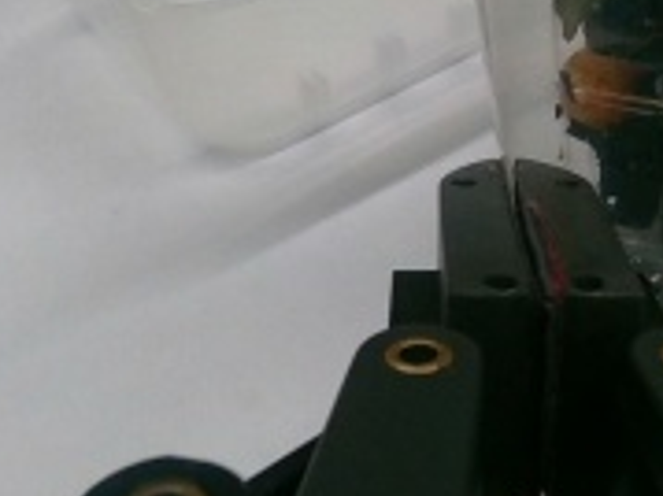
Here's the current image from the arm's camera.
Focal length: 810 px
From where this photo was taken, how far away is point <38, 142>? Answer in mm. 246 mm from the camera.
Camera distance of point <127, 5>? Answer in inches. Around 7.3 in.
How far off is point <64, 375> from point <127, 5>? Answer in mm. Best guess: 84 mm.
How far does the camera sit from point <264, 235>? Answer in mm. 205 mm or so.
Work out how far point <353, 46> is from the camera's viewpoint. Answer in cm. 21.2 cm from the camera.
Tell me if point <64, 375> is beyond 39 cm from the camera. no
